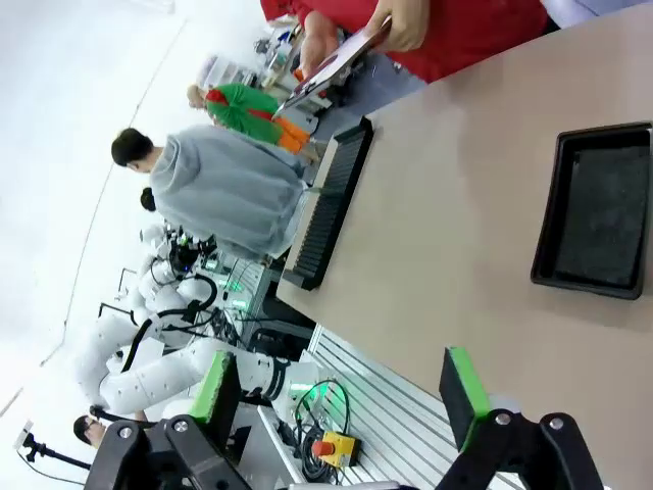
Q: Tell me if the point at <358, 193> is nearer to the camera than 200cm.
A: yes
Q: How far would I have to move to get from the point at <176, 20> to the point at <424, 207> in a straight line, in centimeters? Leave out the unit.
A: 550.6
Q: Could you figure out which of the point at <434, 20> and the point at <11, 300> is farther away?
A: point at <11, 300>
Q: Which is closer: the point at <424, 207>, the point at <223, 208>?
A: point at <424, 207>
Q: What's the depth of the point at <599, 116> in this frame, in centimeters? Leave out the unit.
A: 34.9
Q: quick q: the point at <176, 20> under 200cm from the cam?
A: no
Q: Tell me how far it is between the point at <11, 300> and the point at <434, 20>. Give it in centimeters. Leave out the unit.
A: 590.9
